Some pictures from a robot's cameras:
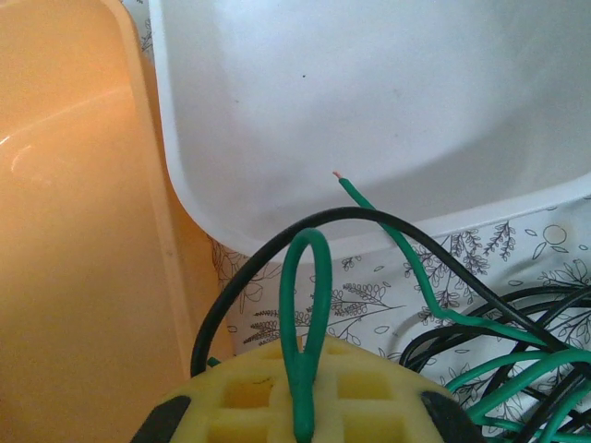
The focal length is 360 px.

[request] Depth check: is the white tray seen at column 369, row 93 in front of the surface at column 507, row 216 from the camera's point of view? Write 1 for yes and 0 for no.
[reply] 0
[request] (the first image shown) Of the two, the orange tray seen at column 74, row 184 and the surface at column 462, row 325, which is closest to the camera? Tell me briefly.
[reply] Pretty sure it's the surface at column 462, row 325.
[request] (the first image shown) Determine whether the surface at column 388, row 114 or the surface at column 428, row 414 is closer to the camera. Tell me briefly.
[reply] The surface at column 428, row 414 is closer.
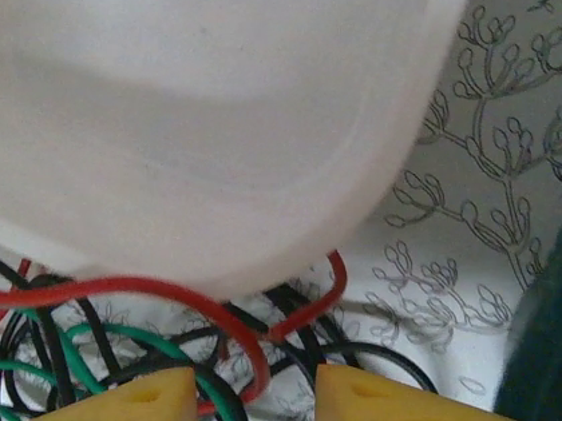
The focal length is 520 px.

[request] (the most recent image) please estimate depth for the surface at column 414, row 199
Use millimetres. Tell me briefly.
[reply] That's 149 millimeters.
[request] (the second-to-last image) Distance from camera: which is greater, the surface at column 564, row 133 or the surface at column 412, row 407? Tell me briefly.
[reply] The surface at column 564, row 133 is further.
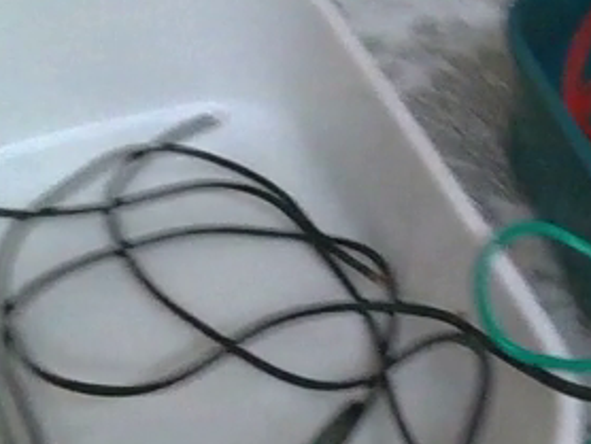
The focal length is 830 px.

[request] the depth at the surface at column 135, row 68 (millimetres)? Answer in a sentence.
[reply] The camera is 334 millimeters from the surface at column 135, row 68.
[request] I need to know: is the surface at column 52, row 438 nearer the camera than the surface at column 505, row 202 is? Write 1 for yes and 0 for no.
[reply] 1
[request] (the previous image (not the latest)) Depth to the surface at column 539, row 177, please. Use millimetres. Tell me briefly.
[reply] Close to 141 millimeters.
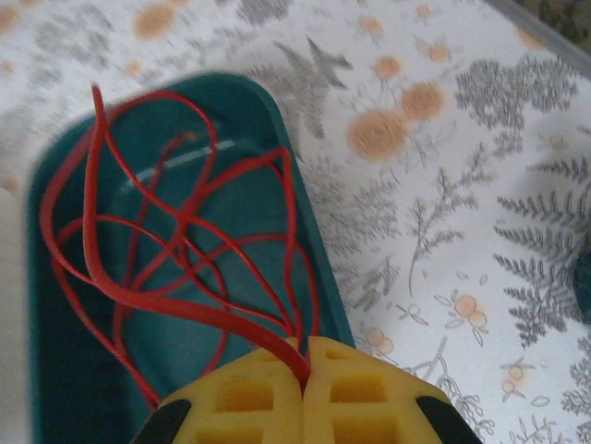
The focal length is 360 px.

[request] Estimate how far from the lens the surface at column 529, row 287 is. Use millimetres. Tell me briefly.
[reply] It's roughly 212 millimeters from the lens.
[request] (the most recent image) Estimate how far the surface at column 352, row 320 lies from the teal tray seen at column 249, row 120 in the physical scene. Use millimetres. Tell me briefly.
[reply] About 145 millimeters, straight-line.
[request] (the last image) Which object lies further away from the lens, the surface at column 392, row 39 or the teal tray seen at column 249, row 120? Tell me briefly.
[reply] The surface at column 392, row 39 is more distant.
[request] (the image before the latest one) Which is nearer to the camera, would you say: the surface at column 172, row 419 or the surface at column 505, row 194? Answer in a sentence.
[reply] The surface at column 172, row 419 is closer to the camera.
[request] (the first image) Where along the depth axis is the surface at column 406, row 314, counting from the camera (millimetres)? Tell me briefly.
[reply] It's 159 millimeters away.
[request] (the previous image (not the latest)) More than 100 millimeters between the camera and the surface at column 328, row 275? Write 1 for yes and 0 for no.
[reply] 1
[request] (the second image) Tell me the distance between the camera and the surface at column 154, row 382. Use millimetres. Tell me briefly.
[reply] I'd estimate 83 millimeters.
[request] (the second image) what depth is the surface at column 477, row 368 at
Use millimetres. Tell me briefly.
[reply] The surface at column 477, row 368 sits about 147 millimeters away.
